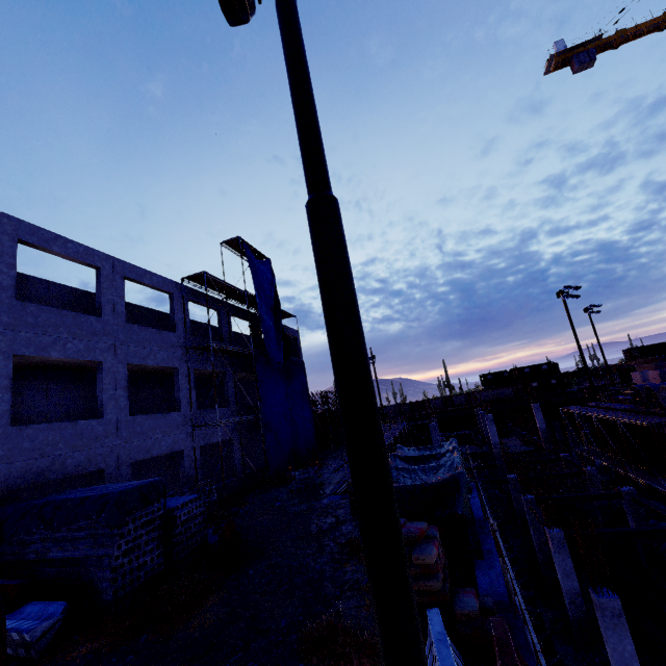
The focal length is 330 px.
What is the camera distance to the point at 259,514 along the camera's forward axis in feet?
45.9

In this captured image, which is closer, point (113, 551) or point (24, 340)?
point (113, 551)

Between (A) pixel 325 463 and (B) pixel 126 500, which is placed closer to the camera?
(B) pixel 126 500

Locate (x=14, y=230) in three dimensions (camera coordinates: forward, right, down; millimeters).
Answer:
(11172, -10701, -3439)

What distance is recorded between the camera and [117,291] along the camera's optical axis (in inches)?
568

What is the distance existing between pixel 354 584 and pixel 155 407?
16.9 metres

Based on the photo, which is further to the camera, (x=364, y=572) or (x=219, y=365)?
(x=219, y=365)

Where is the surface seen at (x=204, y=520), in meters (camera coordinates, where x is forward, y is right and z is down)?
(10.70, -4.13, 6.03)

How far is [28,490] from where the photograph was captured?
13.2 meters

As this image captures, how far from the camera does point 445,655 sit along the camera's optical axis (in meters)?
3.80

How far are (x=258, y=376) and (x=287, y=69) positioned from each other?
1836 centimetres

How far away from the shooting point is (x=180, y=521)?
32.0ft

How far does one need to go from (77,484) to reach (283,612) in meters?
13.3

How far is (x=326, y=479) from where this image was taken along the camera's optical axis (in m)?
18.4

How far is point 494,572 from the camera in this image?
678 cm

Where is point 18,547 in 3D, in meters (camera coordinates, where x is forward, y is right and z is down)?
(8.67, -8.20, 5.60)

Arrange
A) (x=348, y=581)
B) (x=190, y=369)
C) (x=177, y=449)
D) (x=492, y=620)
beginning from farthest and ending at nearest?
(x=190, y=369) > (x=177, y=449) > (x=348, y=581) > (x=492, y=620)

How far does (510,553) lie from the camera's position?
7.52 metres

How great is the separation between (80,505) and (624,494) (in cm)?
2479

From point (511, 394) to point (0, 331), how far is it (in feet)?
210

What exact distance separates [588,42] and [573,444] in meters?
55.5

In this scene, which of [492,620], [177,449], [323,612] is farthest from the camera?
[177,449]

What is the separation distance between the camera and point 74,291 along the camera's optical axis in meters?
16.8
